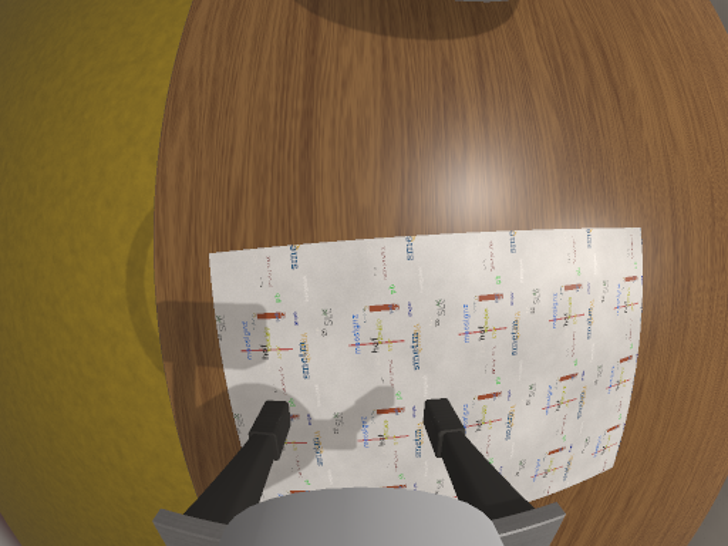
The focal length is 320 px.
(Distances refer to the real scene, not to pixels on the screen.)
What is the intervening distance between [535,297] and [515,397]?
0.07m

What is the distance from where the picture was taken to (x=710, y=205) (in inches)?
6.92

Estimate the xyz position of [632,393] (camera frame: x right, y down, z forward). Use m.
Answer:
(0.219, 0.098, 0.180)

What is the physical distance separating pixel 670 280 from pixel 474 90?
8.79 inches

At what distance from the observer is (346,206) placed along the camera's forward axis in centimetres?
16.6

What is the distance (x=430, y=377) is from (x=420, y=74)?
17.9cm

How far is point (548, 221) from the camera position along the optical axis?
6.69 inches

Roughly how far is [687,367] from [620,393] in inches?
4.49

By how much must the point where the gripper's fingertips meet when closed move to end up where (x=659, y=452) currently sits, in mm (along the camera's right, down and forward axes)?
(311, 126, 60)

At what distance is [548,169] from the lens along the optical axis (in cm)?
16.8

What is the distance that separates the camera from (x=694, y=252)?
177mm

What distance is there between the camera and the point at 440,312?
170mm

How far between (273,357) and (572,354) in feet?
0.62

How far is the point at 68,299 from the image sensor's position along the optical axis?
39.53 inches

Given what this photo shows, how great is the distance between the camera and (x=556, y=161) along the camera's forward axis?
0.552ft

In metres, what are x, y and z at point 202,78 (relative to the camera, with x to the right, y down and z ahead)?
(-0.103, -0.124, 0.158)

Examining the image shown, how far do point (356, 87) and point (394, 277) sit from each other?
0.368 ft

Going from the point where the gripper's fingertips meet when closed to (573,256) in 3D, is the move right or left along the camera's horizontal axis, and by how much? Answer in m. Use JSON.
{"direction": "right", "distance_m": 0.137}

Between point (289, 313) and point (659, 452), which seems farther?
point (659, 452)

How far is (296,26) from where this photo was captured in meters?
0.16

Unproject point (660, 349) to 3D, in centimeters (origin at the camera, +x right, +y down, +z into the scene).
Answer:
(25.2, 6.5, 18.0)

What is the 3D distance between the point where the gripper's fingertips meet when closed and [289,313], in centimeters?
6.7

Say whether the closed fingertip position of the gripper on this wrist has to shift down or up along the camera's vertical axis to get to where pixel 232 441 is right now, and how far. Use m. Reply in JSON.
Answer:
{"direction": "down", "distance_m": 0.046}
